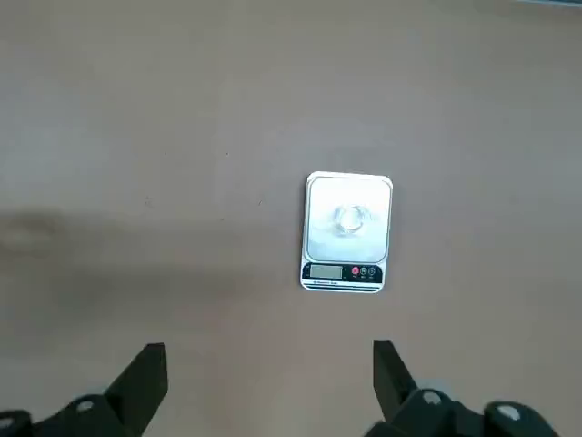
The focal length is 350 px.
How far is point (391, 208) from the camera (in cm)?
61.7
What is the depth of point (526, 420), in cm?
8.7
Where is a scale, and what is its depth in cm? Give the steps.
Location: (348, 205)
Edges: (342, 292), (350, 174)
Size in pixels = √((350 − 342)² + (292 − 174)²) = 118 px
Actual size ≈ 20.3 cm
Distance from the camera = focal length × actual size / size in pixels = 350 × 20.3 / 118 = 60.2 cm
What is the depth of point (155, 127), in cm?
58.9
